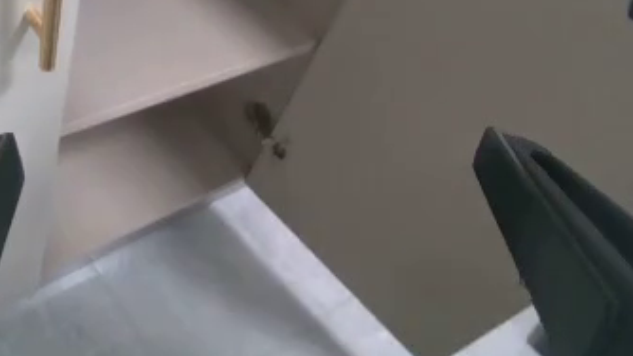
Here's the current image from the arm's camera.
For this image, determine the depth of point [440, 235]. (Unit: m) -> 0.836 m
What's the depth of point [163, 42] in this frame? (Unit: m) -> 0.697 m
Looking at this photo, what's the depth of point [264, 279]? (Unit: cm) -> 103.9 cm
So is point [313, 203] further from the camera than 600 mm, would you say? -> yes
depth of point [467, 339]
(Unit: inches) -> 35.1 in
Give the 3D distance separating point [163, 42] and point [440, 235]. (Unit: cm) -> 42.7 cm
